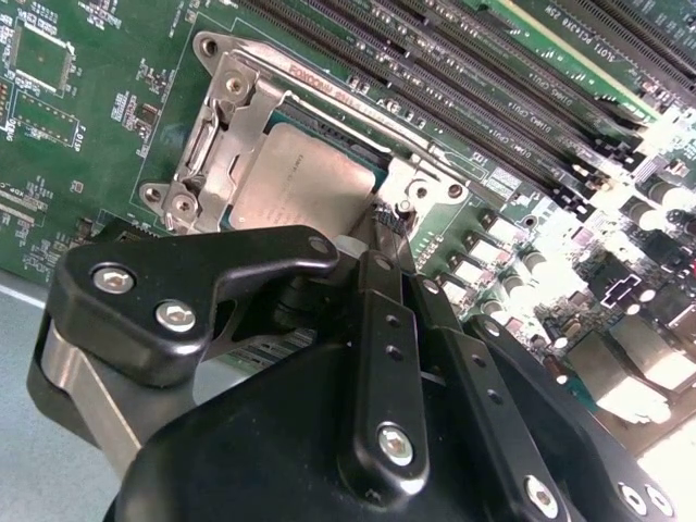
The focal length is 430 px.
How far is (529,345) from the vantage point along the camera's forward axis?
190mm

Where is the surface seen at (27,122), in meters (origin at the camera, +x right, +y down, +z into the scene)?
(-0.108, -0.046, 0.144)

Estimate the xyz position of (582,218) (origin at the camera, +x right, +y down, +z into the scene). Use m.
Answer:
(0.077, -0.013, 0.140)

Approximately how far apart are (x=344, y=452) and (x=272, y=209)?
100 millimetres

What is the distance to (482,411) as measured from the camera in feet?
0.258

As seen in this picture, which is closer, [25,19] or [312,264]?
[312,264]

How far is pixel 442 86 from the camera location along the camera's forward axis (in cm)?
13.5

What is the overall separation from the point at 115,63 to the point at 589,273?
18.7 cm

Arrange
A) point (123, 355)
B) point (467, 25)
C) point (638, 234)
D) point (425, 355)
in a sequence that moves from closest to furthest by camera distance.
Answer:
point (123, 355), point (425, 355), point (467, 25), point (638, 234)

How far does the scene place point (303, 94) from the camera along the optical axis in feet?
0.447

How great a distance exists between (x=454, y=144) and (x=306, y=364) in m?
0.097

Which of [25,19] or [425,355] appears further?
[25,19]

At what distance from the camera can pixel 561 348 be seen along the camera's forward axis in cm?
19.0

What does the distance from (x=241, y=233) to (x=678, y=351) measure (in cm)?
16.2

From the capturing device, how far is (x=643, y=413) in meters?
0.168

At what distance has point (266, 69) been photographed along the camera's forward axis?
0.132 metres

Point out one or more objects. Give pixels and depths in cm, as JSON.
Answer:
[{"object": "cpu cover", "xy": [223, 121], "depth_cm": 14.0}]

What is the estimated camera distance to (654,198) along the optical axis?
0.152 metres
